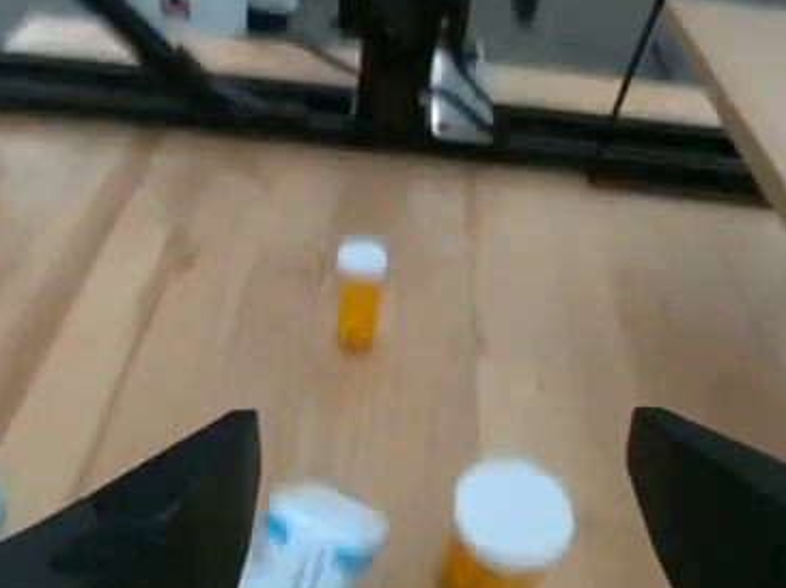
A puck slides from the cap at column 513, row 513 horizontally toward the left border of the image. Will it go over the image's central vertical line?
yes
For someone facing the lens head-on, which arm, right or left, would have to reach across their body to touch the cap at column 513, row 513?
right
